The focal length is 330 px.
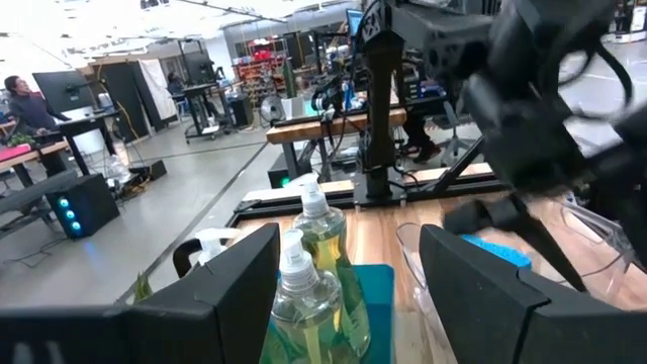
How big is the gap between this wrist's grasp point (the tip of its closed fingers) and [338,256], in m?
0.27

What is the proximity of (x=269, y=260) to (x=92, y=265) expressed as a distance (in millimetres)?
3158

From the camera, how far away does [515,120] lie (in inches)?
10.59

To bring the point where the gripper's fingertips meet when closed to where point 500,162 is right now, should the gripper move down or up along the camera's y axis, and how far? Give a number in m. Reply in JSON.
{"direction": "up", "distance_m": 0.039}

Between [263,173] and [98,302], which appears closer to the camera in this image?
[98,302]

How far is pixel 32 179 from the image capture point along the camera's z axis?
3.16 m

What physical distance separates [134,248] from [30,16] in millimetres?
3152

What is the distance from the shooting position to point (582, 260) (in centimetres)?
50.6

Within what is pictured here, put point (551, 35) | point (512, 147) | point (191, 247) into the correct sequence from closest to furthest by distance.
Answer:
1. point (551, 35)
2. point (512, 147)
3. point (191, 247)

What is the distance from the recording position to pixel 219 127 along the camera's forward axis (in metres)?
6.18

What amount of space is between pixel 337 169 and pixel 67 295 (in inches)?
88.96

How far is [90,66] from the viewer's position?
13.321ft

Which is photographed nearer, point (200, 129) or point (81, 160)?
point (81, 160)

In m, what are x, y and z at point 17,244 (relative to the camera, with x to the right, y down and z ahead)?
(-2.928, 0.562, 3.081)

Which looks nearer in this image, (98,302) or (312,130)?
(312,130)

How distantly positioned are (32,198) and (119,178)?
122.6 cm

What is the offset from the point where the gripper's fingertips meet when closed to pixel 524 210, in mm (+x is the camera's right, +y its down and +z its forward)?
(157, 3, 165)

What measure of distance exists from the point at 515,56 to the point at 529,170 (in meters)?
0.09

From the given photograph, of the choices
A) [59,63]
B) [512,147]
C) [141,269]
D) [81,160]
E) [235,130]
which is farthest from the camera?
[235,130]

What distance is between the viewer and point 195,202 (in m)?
3.42

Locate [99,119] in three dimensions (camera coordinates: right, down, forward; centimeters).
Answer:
(-270.5, -78.0, 387.9)

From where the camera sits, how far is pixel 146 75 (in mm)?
4880

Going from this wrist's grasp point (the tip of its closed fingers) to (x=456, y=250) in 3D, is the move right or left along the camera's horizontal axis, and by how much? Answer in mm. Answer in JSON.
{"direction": "right", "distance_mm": 24}

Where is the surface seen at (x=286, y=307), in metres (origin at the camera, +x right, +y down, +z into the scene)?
(-0.029, 0.092, 0.246)

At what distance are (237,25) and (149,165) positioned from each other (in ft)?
8.59

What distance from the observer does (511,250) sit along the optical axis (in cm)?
44.9

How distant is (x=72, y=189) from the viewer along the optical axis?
118.47 inches
